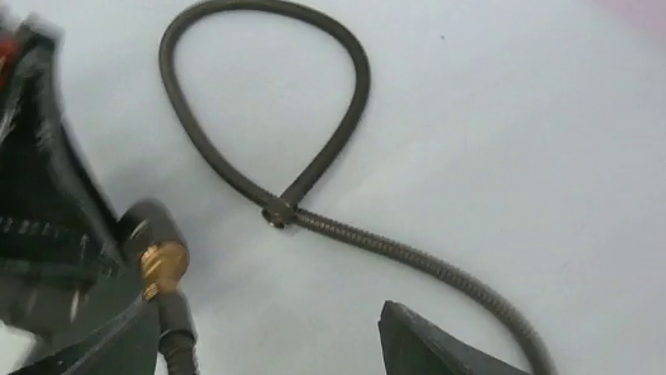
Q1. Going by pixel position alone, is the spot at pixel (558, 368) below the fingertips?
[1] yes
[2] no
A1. 1

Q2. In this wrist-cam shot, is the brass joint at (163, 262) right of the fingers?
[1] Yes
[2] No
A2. 2

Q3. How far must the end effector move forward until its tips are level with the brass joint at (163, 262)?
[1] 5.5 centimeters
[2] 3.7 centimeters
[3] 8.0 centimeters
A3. 3

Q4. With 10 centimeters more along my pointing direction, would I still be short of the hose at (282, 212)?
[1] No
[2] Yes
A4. 2

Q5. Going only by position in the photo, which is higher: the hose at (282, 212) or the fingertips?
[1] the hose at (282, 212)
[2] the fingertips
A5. 1

